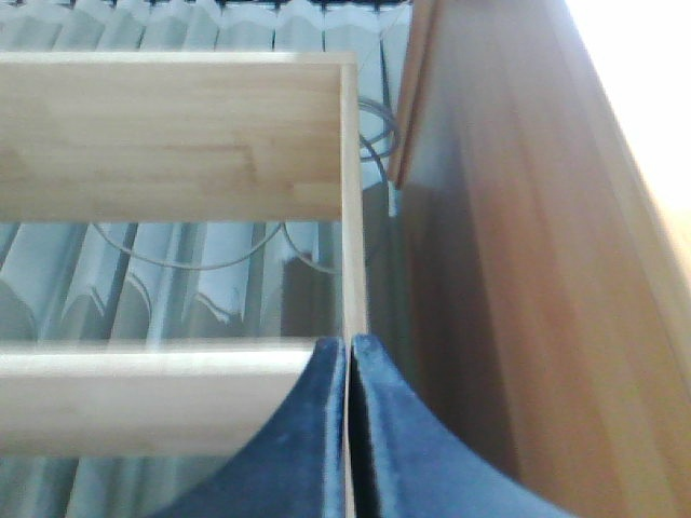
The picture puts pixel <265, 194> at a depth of 65 cm.
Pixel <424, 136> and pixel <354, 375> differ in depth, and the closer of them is pixel <354, 375>.
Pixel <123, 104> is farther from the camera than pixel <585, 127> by 24 cm.
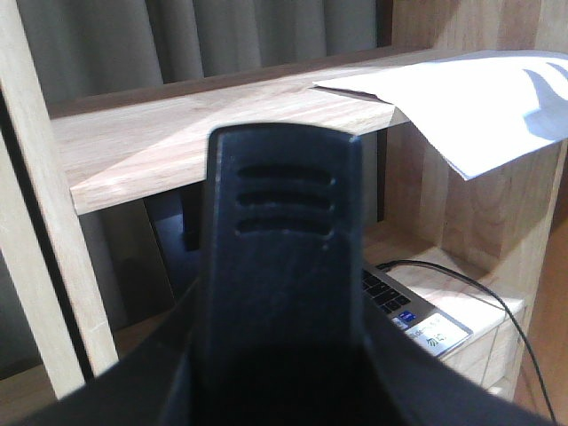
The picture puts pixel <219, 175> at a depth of 9 cm.
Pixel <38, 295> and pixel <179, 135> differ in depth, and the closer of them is pixel <38, 295>.
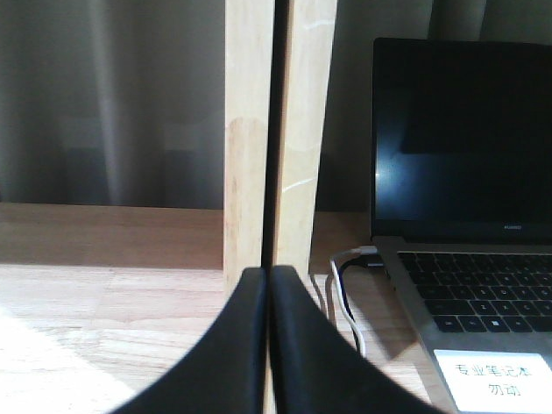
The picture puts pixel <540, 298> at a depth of 38 cm.
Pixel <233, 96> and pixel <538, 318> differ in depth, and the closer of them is pixel <233, 96>.
